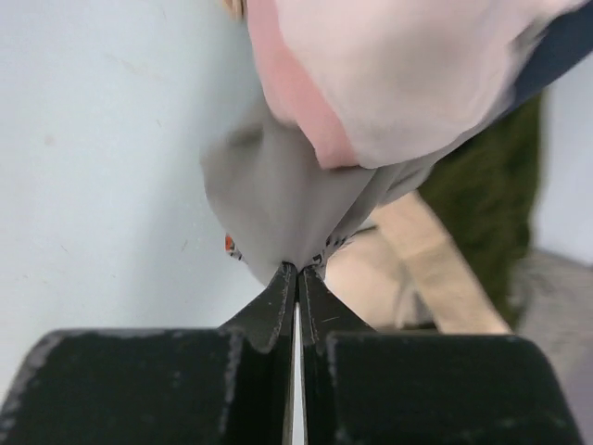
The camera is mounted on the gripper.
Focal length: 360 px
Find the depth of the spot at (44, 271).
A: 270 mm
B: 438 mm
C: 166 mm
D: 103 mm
A

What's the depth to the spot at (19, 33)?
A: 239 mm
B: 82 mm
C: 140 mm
A

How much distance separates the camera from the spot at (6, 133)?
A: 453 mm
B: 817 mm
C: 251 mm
C

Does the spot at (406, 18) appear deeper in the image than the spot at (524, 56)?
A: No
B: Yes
A

